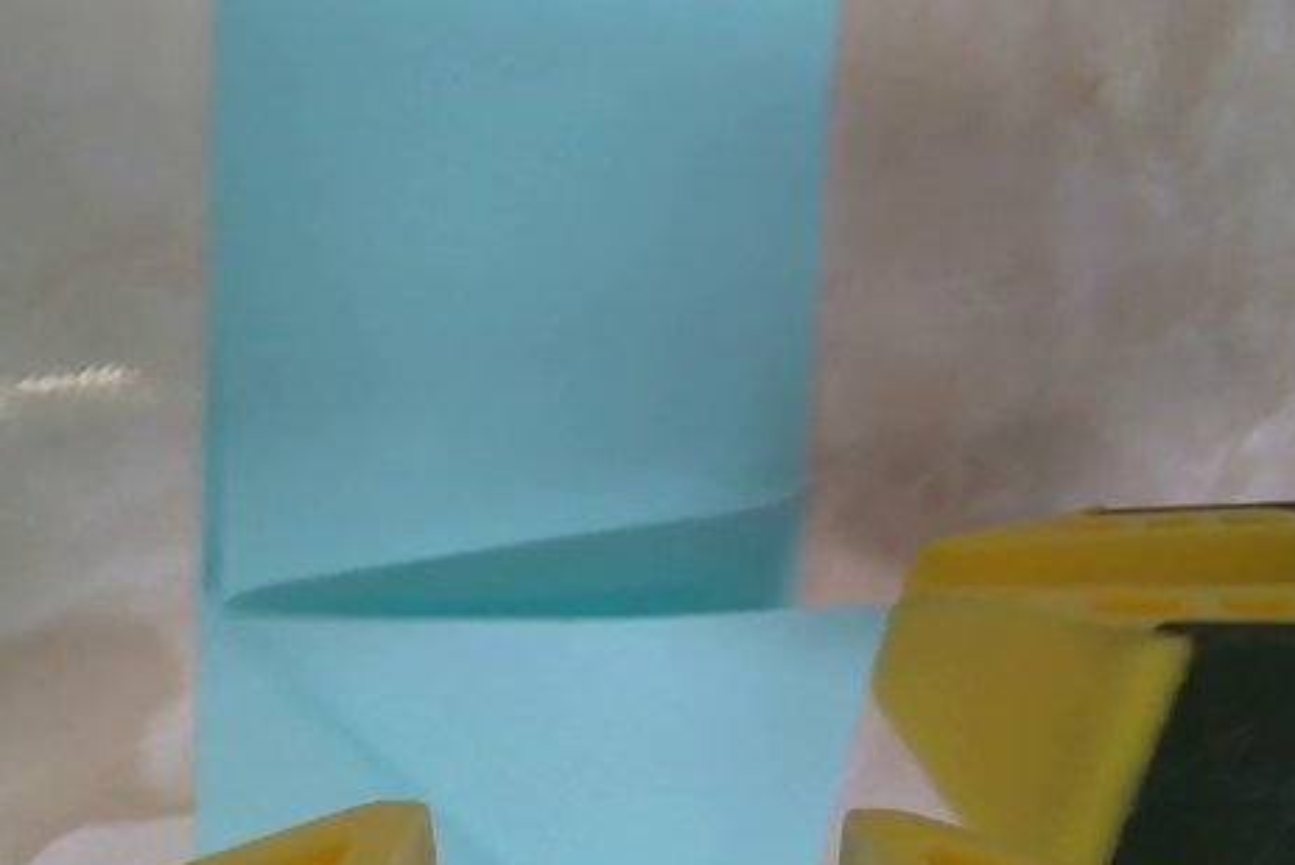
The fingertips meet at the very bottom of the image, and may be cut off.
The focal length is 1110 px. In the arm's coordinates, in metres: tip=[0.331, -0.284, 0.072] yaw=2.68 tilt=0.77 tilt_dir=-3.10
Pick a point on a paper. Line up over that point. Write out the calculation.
Paper: pixel (521, 90)
Going straight down, the gripper lands at: (344, 694)
Offset right in the picture ≈ 0.026 m
Offset up in the picture ≈ 0.076 m
Picture right, in the arm's axes = (cos(yaw), sin(yaw)) = (cos(2.68), sin(2.68)) = (-0.895, 0.445)
Picture up, in the arm's axes = (-sin(yaw), cos(yaw)) = (-0.445, -0.895)
Move = offset right × picture right + offset up × picture up = 0.026 × (-0.895, 0.445) + 0.076 × (-0.445, -0.895) = (-0.057, -0.056) m
New position = tip + move = (0.331, -0.284) + (-0.057, -0.056) = (0.274, -0.340) m
Distance to move = √((-0.057)² + (-0.056)²) = 0.080 m
Lined up already (within 0.02 m)? 0.080 ≥ 0.02, so no
